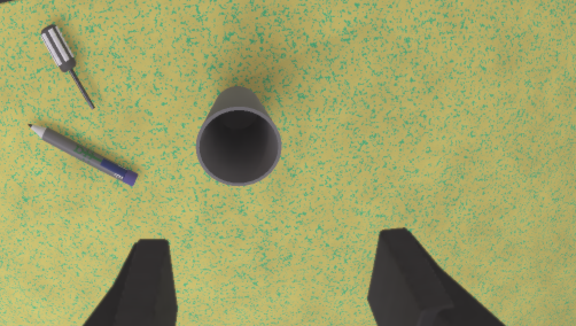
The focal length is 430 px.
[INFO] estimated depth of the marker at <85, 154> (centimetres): 44.2
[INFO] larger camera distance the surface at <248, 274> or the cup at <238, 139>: surface at <248, 274>
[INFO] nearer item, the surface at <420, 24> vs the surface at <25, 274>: surface at <420, 24>
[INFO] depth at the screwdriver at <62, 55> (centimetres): 39.0
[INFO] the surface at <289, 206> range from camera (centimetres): 51.7
